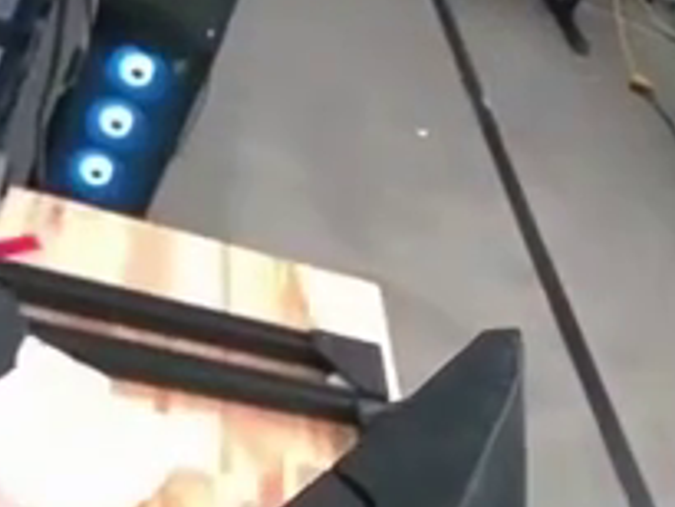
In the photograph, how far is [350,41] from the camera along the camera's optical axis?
3.713 m

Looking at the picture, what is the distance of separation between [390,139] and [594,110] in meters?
1.260

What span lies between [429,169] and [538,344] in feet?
2.444

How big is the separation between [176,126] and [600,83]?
2685mm

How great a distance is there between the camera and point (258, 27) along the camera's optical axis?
3.528 m

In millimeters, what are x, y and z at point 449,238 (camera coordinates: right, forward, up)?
(310, 2928, 41)

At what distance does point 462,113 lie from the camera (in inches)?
141.65

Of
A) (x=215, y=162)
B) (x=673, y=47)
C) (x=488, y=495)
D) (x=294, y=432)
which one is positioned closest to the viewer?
(x=488, y=495)

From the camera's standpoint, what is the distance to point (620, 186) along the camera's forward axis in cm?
363.3

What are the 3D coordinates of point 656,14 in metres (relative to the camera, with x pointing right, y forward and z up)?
(1.625, 5.261, 1.223)

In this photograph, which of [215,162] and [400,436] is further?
[215,162]

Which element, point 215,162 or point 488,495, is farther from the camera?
point 215,162

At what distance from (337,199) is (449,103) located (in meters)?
0.935

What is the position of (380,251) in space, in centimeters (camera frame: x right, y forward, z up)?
(11.6, 273.8, 0.6)

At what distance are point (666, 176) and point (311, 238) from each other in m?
1.781

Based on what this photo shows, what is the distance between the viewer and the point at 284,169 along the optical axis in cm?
289.2

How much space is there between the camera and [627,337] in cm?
285.7

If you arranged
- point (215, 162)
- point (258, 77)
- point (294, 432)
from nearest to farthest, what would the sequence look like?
point (294, 432) < point (215, 162) < point (258, 77)

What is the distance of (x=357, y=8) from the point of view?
3.991 m

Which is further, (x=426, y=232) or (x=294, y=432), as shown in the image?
(x=426, y=232)

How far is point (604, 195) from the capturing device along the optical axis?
11.590 feet

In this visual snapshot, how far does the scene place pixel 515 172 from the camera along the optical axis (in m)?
3.406

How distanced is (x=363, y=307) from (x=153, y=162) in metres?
1.333
